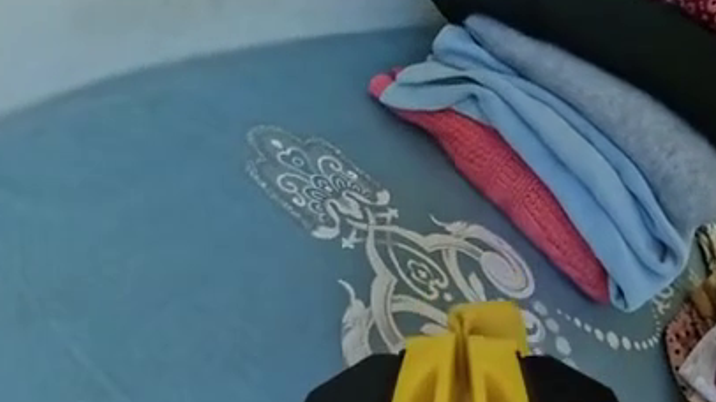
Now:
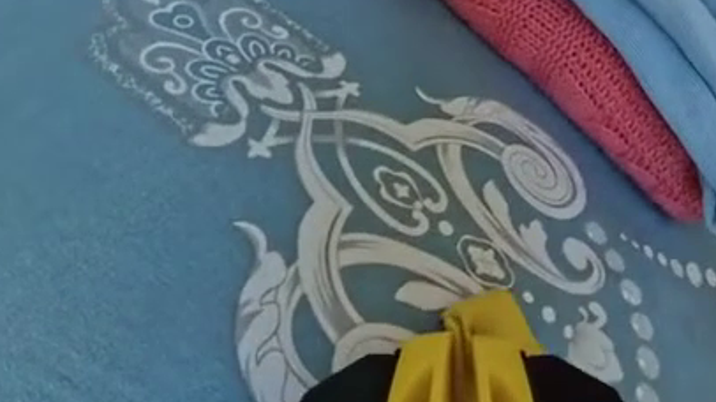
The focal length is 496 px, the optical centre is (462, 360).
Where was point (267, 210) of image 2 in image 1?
[353, 277]
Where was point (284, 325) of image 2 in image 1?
[365, 337]
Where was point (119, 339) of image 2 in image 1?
[279, 329]
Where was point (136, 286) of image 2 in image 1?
[288, 305]
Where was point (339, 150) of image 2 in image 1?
[389, 248]
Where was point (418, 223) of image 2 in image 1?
[432, 292]
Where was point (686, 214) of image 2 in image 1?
[602, 297]
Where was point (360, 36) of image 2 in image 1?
[398, 179]
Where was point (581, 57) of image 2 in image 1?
[531, 197]
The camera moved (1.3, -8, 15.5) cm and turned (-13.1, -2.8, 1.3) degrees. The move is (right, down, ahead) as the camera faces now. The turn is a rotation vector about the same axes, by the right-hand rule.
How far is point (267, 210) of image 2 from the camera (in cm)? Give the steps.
In image 1: (353, 277)
Lens distortion: too large to triangulate
Depth by eye ~ 18.8 cm
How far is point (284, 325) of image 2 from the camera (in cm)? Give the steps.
In image 1: (365, 337)
Lens distortion: small
With the camera's turn undone = (365, 337) rotated by (13.1, 2.8, -1.3) degrees = (385, 223)
Disparity in y = 223 - 325 = -102 px
Pixels from centre = 223 - 360 = -137 px
Depth = (focal length * move down - pixels from centre * move ahead) / disparity = (496 * (-8) - (-137) * 15.5) / (-102) = (-3968 - (-2123.5)) / (-102) = -1844.5 / (-102) = 18.1 cm
